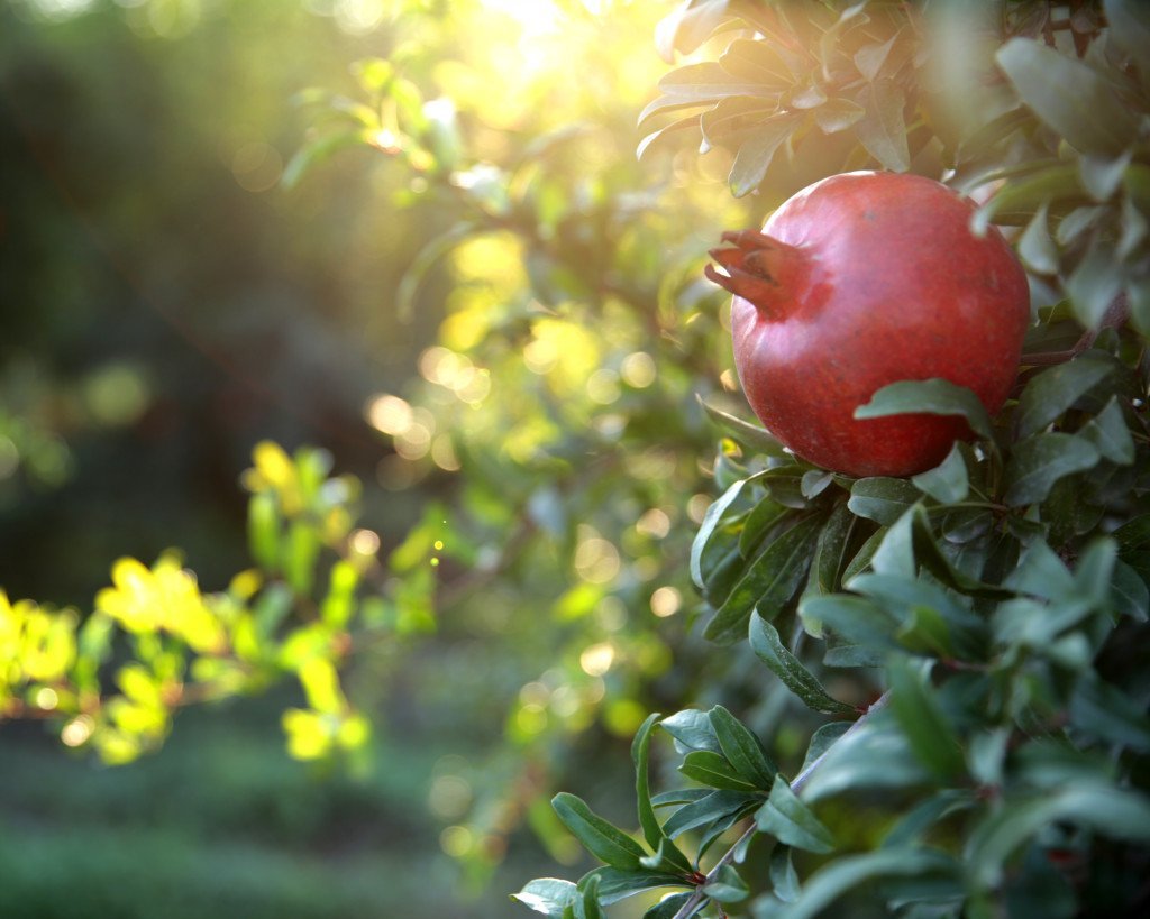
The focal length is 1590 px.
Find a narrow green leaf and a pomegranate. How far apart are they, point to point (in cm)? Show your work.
Narrow green leaf: pixel (1068, 97), depth: about 42.1 cm
Pomegranate: pixel (869, 318), depth: about 46.4 cm
Offset in the image plane: about 7.1 cm
Depth offset = 46.4 - 42.1 = 4.3 cm
Total distance = sqrt(offset in the image plane^2 + depth offset^2) = sqrt(7.1^2 + 4.3^2) = 8.3 cm
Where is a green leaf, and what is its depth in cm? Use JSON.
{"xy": [645, 797], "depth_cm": 49.8}
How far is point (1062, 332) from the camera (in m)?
0.52
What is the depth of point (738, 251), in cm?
48.3
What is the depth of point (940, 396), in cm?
44.8
